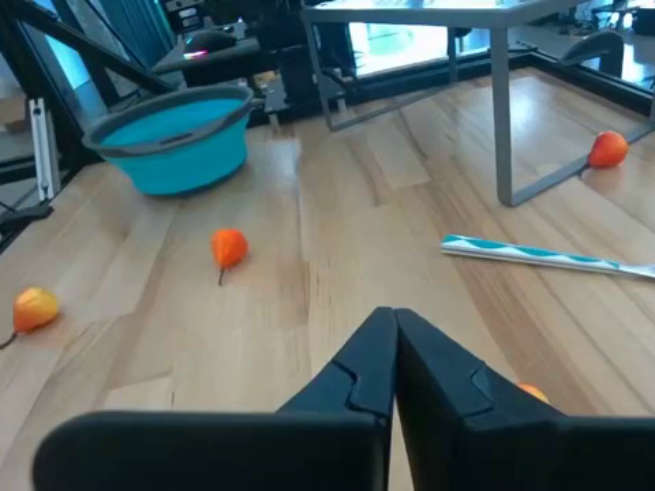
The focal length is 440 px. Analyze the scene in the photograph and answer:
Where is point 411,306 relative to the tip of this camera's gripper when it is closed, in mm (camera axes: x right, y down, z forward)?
(39, 22, 189)

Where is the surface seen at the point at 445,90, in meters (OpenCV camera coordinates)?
(0.181, -0.237, 0.665)

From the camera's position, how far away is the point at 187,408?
0.268 m

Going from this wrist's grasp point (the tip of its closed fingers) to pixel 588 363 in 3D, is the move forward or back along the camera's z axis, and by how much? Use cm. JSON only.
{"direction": "forward", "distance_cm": 12.1}

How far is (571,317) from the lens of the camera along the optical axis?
0.258 metres

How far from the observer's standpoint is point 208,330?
0.322 meters

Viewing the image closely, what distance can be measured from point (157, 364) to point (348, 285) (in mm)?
142

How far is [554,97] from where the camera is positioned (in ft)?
1.821

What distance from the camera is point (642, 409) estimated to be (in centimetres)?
20.2

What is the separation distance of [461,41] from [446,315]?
24.08 inches

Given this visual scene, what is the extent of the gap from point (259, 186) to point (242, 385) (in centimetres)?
28.6

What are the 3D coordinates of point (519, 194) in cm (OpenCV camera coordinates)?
(16.9, -4.5, 37.7)

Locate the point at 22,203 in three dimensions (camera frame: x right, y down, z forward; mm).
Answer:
(-413, -56, 626)

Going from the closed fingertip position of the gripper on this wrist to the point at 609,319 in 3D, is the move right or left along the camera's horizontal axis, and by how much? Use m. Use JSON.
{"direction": "right", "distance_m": 0.149}

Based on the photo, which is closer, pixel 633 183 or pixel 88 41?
pixel 633 183

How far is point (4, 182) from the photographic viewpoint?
0.727 meters

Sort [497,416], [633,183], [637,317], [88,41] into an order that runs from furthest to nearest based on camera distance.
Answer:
1. [88,41]
2. [633,183]
3. [637,317]
4. [497,416]

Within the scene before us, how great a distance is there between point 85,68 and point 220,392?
2.149 feet

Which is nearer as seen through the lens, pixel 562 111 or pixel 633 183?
pixel 633 183

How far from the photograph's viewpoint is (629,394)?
0.209 m

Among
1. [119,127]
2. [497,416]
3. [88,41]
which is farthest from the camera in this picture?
[88,41]

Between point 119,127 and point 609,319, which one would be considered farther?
point 119,127

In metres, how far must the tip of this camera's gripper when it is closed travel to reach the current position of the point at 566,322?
0.195

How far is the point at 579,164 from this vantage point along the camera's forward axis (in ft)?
1.310

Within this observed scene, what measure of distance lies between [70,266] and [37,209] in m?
0.187

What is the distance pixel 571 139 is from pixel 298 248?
12.27 inches

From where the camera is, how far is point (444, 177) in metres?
0.437
